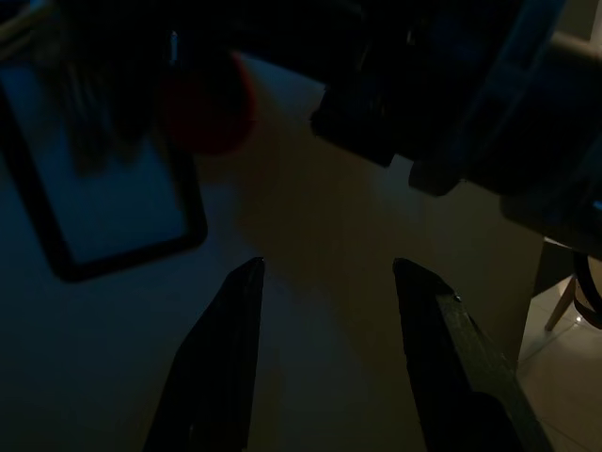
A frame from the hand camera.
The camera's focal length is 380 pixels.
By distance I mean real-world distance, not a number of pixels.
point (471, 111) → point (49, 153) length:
151 mm
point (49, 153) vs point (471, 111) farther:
point (49, 153)
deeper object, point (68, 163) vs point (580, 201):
point (68, 163)
